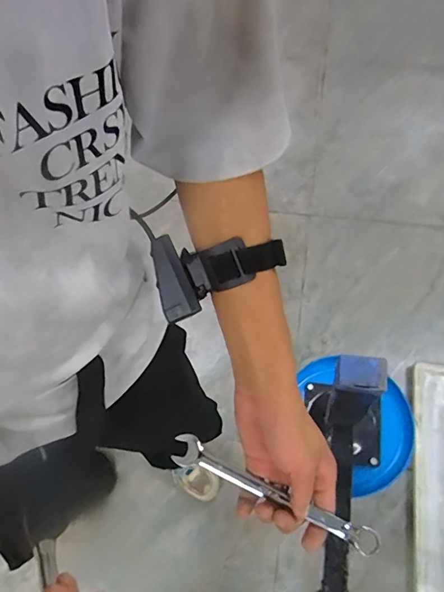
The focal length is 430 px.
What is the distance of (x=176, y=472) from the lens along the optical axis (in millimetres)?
1174

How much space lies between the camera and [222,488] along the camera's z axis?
1.164 meters

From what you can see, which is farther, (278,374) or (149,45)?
(278,374)

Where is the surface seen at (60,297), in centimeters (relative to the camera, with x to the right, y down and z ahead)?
(-10.6, 0.1, 28.3)

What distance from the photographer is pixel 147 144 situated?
0.971 ft

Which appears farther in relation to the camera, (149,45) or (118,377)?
(118,377)

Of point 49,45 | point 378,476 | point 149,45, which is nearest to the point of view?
point 49,45

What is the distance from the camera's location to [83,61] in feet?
0.599

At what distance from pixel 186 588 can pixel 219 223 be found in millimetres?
1138

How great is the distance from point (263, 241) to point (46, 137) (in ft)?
0.603

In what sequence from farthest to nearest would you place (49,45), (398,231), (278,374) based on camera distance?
(398,231) > (278,374) > (49,45)

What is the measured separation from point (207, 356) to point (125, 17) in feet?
3.746

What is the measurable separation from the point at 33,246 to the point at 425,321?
4.275 feet

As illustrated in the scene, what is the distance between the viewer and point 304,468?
1.085ft

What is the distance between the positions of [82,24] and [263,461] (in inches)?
13.12

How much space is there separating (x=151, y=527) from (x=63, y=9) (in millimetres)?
1277

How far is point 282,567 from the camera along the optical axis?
3.558 feet

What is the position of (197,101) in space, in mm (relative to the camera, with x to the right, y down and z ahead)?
(-16, -127, 283)

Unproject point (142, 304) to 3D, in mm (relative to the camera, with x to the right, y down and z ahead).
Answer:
(-81, 8, 439)

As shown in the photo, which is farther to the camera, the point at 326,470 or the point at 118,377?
the point at 118,377

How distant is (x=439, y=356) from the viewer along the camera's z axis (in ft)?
4.184

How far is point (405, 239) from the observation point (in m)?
1.520

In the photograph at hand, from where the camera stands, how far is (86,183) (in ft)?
0.753
